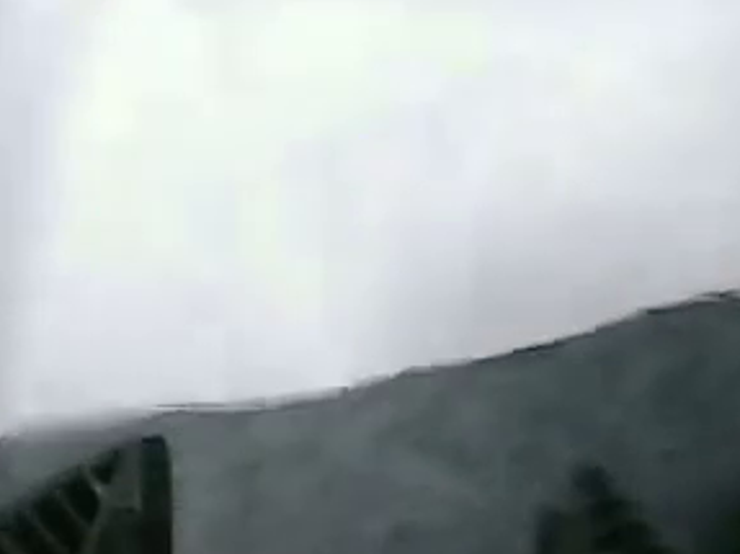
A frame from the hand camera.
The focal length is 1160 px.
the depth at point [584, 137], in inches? The camera is separated from point [584, 137] by 8.4 in.
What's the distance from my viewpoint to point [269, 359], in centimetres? Point [269, 359] sits 22.6 cm from the camera.
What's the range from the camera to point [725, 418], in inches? Point [725, 418] has a depth from the camera of 9.5 in.
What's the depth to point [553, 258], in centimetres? The camera sees point [553, 258] at a depth of 22.3 cm.
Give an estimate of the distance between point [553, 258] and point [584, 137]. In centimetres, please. The distance separating point [553, 258] and point [584, 137] is roughly 2.4 cm.
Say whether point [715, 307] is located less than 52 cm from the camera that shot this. Yes
